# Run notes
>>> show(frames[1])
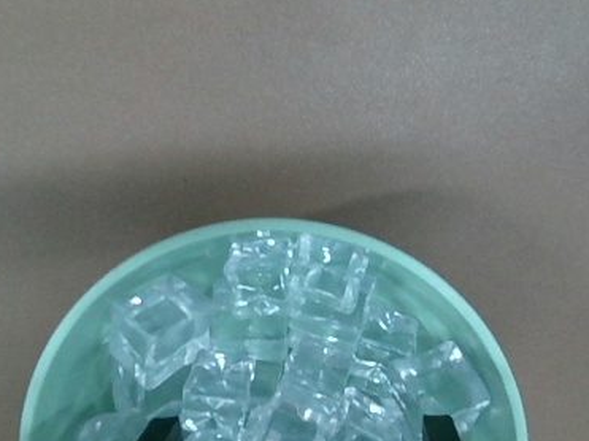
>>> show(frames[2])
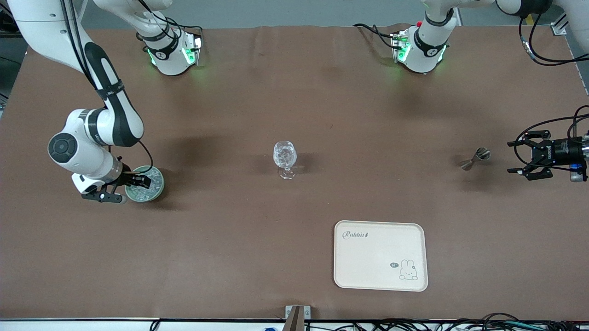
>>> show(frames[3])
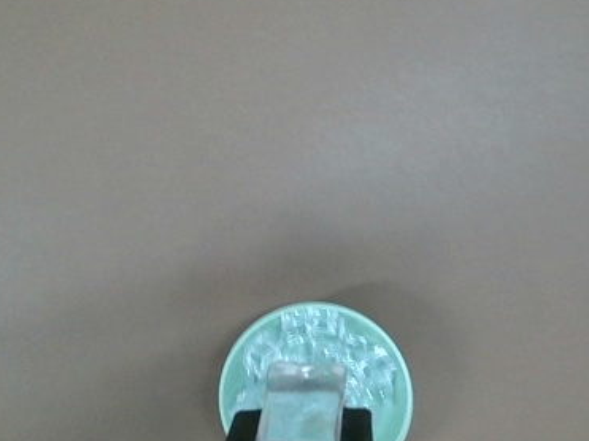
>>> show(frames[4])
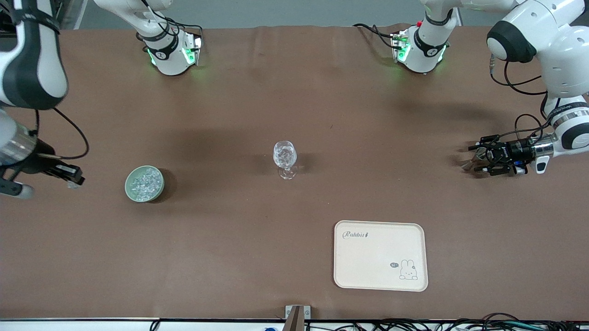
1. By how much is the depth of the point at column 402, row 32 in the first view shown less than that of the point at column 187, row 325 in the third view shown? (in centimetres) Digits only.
29.0
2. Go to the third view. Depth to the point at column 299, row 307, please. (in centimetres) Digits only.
43.1
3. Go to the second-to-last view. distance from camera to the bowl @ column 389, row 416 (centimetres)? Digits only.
43.1
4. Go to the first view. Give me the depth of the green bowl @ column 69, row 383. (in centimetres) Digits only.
17.3
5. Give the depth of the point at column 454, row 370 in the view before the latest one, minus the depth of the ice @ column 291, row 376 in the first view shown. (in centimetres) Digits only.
28.6
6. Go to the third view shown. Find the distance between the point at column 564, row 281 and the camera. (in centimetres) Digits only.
45.7
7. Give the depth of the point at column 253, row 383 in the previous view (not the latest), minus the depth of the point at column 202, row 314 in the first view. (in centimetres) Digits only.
26.8
